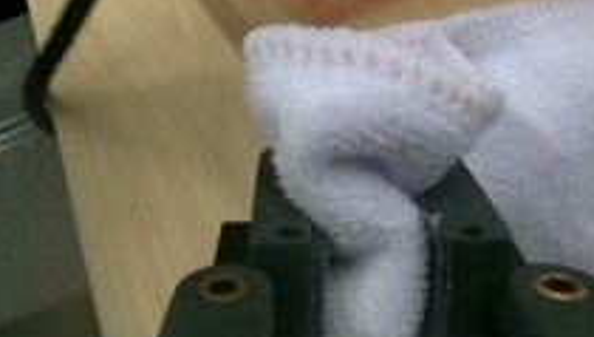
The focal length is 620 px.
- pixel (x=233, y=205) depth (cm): 24
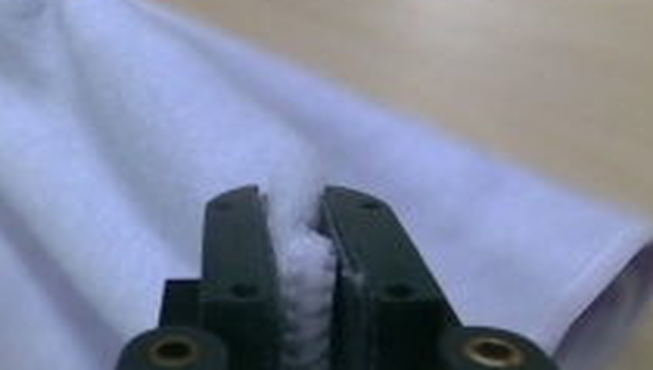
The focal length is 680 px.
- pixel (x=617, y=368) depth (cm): 20
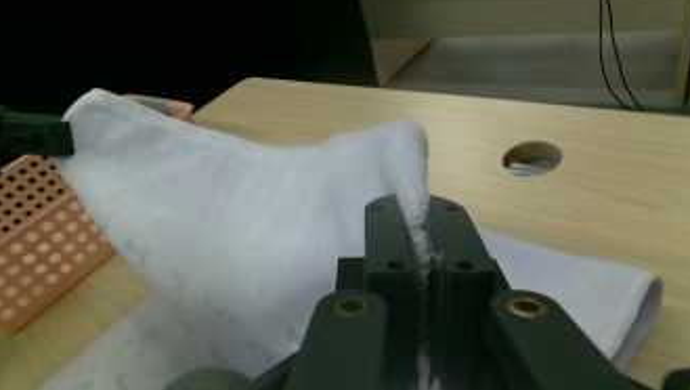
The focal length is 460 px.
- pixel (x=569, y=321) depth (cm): 6
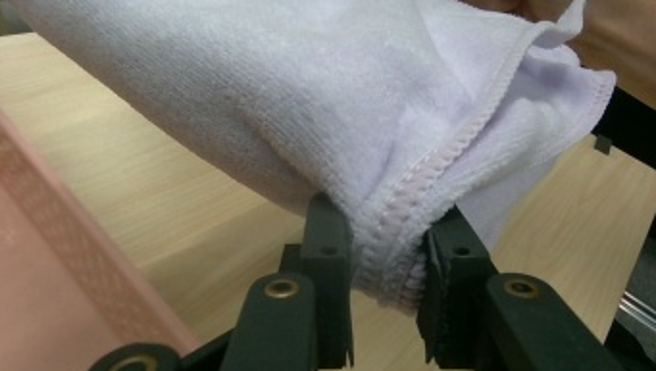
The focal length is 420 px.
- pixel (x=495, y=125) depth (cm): 10
